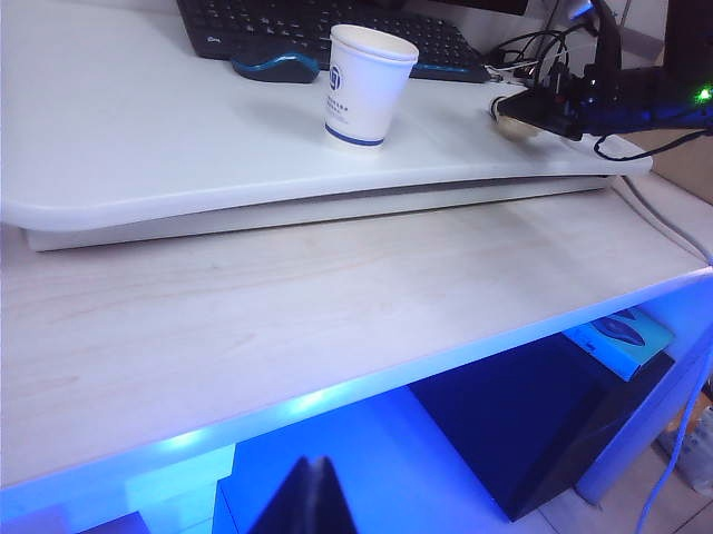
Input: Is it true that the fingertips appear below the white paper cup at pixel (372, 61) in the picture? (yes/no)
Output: yes
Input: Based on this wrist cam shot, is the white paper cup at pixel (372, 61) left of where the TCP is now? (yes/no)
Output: no
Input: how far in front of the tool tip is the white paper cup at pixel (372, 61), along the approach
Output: 35.4 cm
